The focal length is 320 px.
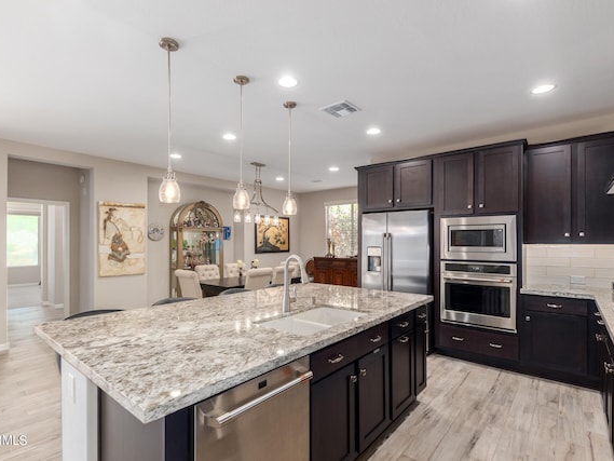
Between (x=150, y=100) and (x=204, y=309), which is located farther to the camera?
(x=150, y=100)

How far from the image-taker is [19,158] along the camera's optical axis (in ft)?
14.2

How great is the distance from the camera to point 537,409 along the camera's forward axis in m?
2.80

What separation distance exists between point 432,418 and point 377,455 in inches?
27.7

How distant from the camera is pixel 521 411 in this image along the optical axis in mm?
2768

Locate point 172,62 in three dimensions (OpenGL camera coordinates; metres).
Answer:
(-0.98, 1.22, -2.31)

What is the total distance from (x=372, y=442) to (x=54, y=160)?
529cm

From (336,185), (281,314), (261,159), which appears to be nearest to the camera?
(281,314)

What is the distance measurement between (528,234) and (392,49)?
2.66m

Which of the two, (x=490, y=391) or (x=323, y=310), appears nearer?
(x=323, y=310)

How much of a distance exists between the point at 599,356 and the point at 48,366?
551 centimetres

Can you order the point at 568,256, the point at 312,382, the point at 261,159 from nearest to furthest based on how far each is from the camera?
the point at 312,382 → the point at 568,256 → the point at 261,159

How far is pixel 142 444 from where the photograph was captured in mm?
1158

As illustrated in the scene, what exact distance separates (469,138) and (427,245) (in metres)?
1.46

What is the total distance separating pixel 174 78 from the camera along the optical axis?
2.55m

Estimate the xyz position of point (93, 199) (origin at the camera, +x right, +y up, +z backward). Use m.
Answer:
(-3.32, 0.48, -4.92)

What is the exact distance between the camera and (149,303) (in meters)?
5.91

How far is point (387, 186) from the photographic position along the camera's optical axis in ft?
14.6

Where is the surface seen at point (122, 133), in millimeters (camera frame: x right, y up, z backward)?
(-2239, 1176, -3852)

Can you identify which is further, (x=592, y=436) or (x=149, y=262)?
(x=149, y=262)

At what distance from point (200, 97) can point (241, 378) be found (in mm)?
2553

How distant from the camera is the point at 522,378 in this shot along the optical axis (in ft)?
11.3

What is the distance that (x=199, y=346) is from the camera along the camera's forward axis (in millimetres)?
1522
